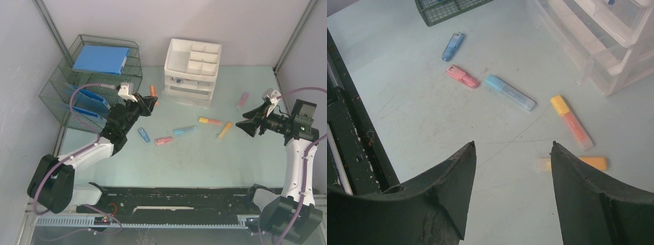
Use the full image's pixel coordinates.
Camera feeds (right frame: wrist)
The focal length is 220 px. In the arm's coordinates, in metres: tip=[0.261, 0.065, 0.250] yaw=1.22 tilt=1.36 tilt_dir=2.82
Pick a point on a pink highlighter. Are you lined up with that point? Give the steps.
Pink highlighter: at (462, 76)
Going straight down, the gripper lands at: (530, 197)
Offset right in the image: about -0.140 m
Offset up in the image: about 0.250 m
Image right, in the arm's axes = (cos(yaw), sin(yaw)) = (cos(1.22), sin(1.22)) = (0.344, 0.939)
Image up, in the arm's axes = (-sin(yaw), cos(yaw)) = (-0.939, 0.344)
Move = offset right * image right + offset up * image up = -0.140 * (0.344, 0.939) + 0.250 * (-0.939, 0.344) = (-0.283, -0.045) m
New position = tip + move = (0.261, 0.065) + (-0.283, -0.045) = (-0.022, 0.020) m
Length of the move = sqrt((-0.283)^2 + (-0.045)^2) = 0.287 m
Lined up (within 0.02 m)? 0.287 >= 0.02, so no
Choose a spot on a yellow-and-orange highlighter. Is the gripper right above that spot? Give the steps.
Yellow-and-orange highlighter: at (571, 122)
Going straight down, the gripper lands at: (530, 197)
Offset right in the image: about 0.078 m
Offset up in the image: about 0.127 m
Image right, in the arm's axes = (cos(yaw), sin(yaw)) = (cos(1.22), sin(1.22)) = (0.344, 0.939)
Image up, in the arm's axes = (-sin(yaw), cos(yaw)) = (-0.939, 0.344)
Move = offset right * image right + offset up * image up = 0.078 * (0.344, 0.939) + 0.127 * (-0.939, 0.344) = (-0.092, 0.117) m
New position = tip + move = (0.261, 0.065) + (-0.092, 0.117) = (0.169, 0.182) m
Length of the move = sqrt((-0.092)^2 + 0.117^2) = 0.149 m
Lined up (within 0.02 m)? 0.149 >= 0.02, so no
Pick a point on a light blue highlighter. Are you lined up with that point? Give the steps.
Light blue highlighter: at (510, 92)
Going straight down, the gripper lands at: (530, 197)
Offset right in the image: about -0.034 m
Offset up in the image: about 0.201 m
Image right, in the arm's axes = (cos(yaw), sin(yaw)) = (cos(1.22), sin(1.22)) = (0.344, 0.939)
Image up, in the arm's axes = (-sin(yaw), cos(yaw)) = (-0.939, 0.344)
Move = offset right * image right + offset up * image up = -0.034 * (0.344, 0.939) + 0.201 * (-0.939, 0.344) = (-0.200, 0.037) m
New position = tip + move = (0.261, 0.065) + (-0.200, 0.037) = (0.061, 0.102) m
Length of the move = sqrt((-0.200)^2 + 0.037^2) = 0.203 m
Lined up (within 0.02 m)? 0.203 >= 0.02, so no
